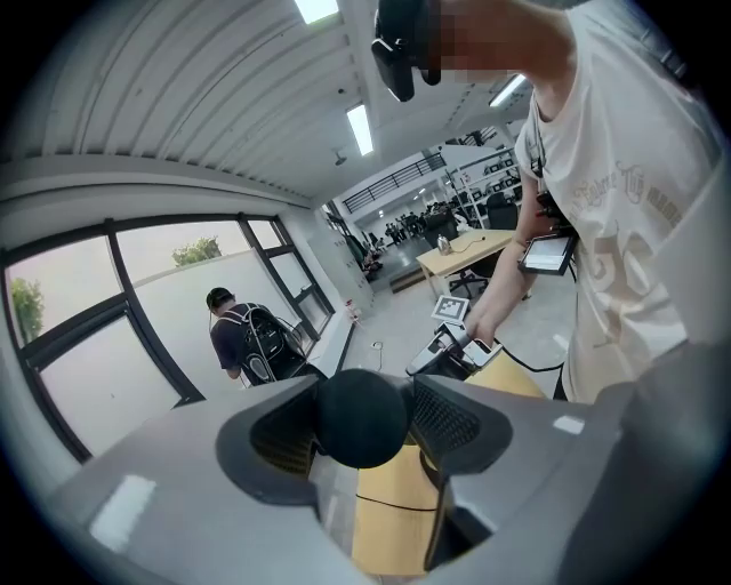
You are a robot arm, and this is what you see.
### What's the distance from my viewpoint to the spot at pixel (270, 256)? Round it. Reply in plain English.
2.4 metres or so.

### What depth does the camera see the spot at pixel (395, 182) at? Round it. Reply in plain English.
That's 5.1 metres.

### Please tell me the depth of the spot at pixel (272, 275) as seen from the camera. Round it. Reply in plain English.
About 2.3 metres from the camera.

